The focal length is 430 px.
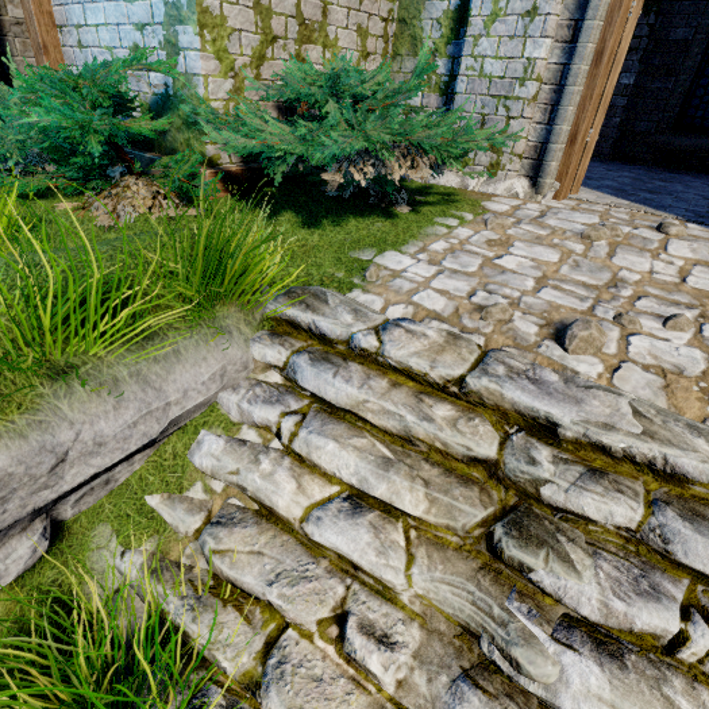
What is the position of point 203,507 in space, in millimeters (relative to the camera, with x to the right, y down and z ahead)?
(-898, 904, 2544)

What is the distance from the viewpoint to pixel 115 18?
14.1ft

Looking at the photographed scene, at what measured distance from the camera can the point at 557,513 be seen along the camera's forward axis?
87.5 inches

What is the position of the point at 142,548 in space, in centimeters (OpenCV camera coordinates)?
(-122, 111, 246)

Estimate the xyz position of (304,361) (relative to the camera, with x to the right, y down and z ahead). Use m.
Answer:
(-0.33, 0.04, 2.83)

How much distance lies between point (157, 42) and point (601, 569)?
5.37m

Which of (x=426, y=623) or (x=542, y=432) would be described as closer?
(x=426, y=623)

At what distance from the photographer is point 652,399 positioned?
252 centimetres

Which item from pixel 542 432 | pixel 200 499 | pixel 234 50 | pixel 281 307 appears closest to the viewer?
pixel 542 432

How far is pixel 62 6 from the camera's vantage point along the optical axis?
476cm

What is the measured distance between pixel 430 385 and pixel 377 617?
4.21ft

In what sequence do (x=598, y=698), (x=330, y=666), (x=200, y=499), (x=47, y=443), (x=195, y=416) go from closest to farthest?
(x=598, y=698) → (x=47, y=443) → (x=330, y=666) → (x=200, y=499) → (x=195, y=416)

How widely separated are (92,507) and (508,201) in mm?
4887

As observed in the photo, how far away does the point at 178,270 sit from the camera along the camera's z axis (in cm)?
260

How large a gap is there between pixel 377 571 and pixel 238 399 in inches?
52.5

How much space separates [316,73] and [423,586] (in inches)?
164

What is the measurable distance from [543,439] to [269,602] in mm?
1714

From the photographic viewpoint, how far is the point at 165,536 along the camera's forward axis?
2.49 meters

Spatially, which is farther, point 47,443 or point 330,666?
point 330,666

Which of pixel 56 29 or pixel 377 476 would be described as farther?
pixel 56 29

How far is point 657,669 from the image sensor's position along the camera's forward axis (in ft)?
6.08

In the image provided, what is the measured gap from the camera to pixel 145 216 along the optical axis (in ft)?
12.9

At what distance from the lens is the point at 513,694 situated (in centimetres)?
189
